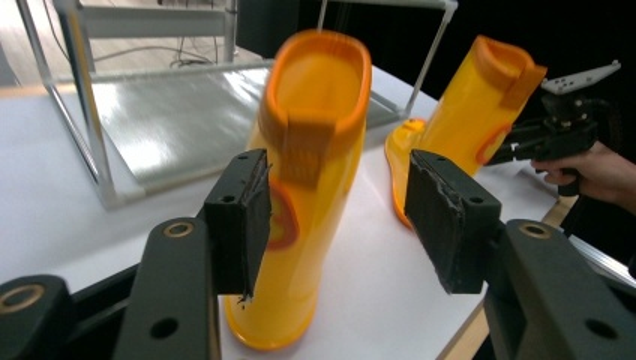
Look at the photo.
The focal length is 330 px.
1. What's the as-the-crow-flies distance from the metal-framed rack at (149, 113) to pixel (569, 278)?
About 46.1 cm
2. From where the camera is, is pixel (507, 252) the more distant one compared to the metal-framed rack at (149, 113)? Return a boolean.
False
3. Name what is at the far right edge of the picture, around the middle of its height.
a person's hand holding a black device
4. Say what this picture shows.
A black gripper reaches toward a yellow boot-like object on a white table, with a similar one beside it, a metal-framed rack behind and a hand holding a black device at the right.
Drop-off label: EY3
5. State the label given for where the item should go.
The drop-off label is EY3.
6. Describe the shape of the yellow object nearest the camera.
It is a tall, upright, boot-like shape with a wide open top.
